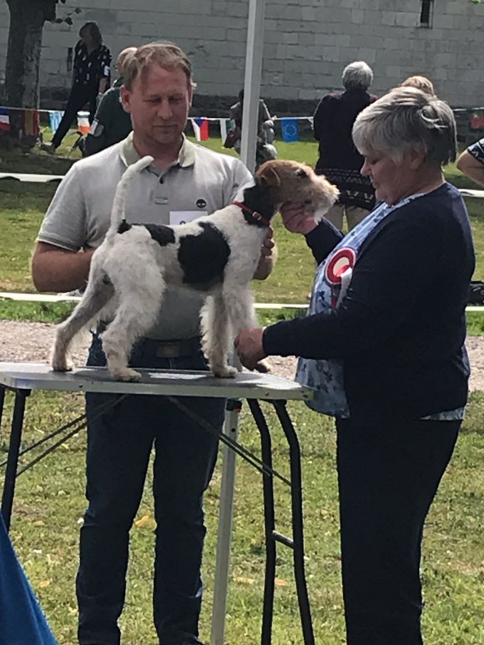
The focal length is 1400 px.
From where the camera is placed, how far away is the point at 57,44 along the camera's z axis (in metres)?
37.7

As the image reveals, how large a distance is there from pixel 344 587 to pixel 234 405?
3.01 ft

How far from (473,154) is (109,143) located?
11.8 ft

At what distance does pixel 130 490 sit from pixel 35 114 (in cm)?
1981

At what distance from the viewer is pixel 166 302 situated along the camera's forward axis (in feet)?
13.9

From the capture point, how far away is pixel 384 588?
12.5 feet

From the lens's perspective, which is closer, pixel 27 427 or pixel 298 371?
pixel 298 371

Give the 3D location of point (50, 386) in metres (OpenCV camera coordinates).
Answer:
(-0.51, 0.17, 3.71)

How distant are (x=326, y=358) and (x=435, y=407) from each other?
324 millimetres

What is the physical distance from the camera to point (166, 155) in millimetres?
4295

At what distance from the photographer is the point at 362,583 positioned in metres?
3.83

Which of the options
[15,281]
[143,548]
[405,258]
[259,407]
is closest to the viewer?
[405,258]

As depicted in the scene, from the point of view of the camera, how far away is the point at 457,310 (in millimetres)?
3741

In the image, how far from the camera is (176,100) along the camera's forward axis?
418 centimetres

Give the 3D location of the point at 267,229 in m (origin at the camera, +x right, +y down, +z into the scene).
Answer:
(0.07, -0.27, 4.09)

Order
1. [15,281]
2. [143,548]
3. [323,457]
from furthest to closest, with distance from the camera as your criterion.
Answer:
[15,281], [323,457], [143,548]

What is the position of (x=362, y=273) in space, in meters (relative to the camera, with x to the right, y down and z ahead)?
(0.31, -0.13, 3.63)

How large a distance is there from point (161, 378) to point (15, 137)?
21.2 m

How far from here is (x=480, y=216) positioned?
21.4m

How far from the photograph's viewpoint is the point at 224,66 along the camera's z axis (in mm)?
38483

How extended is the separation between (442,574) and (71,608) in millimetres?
1629

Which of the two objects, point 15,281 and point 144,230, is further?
point 15,281

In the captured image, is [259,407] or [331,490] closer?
[259,407]
